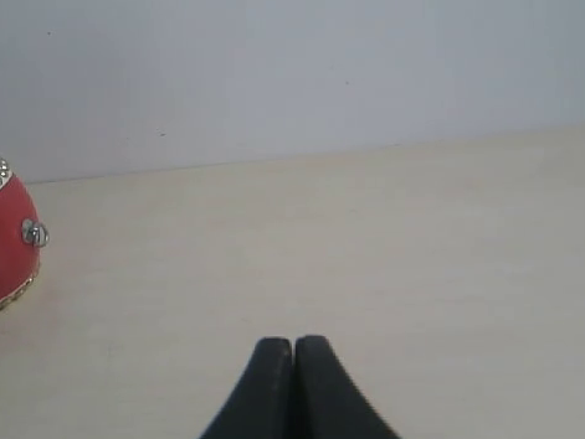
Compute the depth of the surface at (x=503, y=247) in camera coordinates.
487 mm
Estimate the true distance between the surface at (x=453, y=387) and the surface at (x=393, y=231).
179 mm
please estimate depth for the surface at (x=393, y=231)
520 mm
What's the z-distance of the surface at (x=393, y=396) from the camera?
363 mm
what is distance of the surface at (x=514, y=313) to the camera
419 mm
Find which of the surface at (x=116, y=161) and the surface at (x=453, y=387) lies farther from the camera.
the surface at (x=116, y=161)
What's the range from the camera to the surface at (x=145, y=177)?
653 mm
